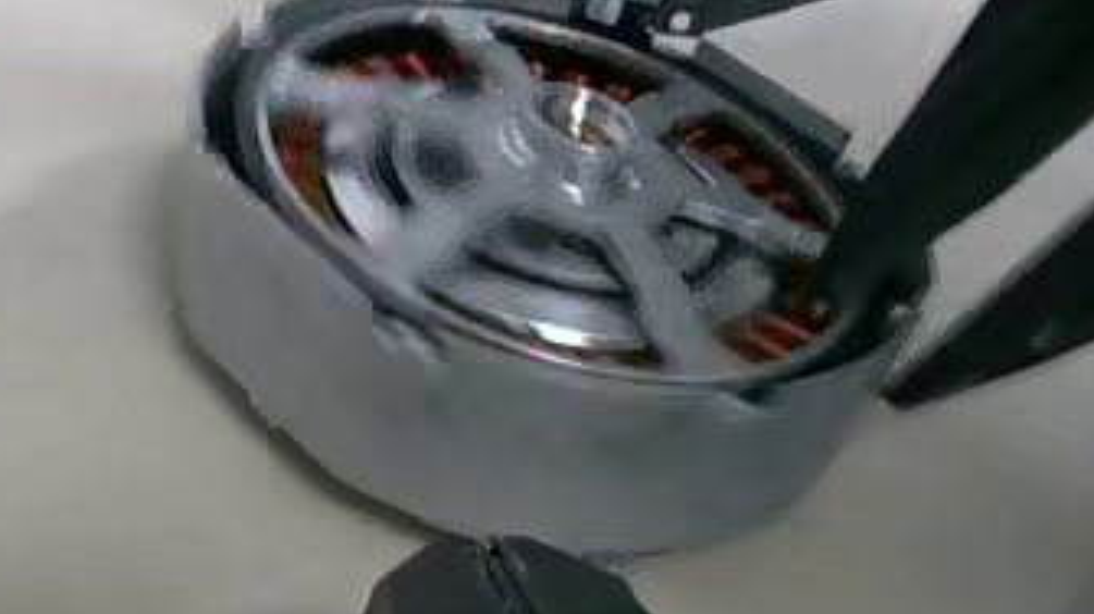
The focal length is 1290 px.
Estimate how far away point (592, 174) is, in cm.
16.7
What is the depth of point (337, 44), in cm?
17.7
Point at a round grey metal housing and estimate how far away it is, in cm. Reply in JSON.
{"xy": [498, 246], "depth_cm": 15.3}
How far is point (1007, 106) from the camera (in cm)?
14.2
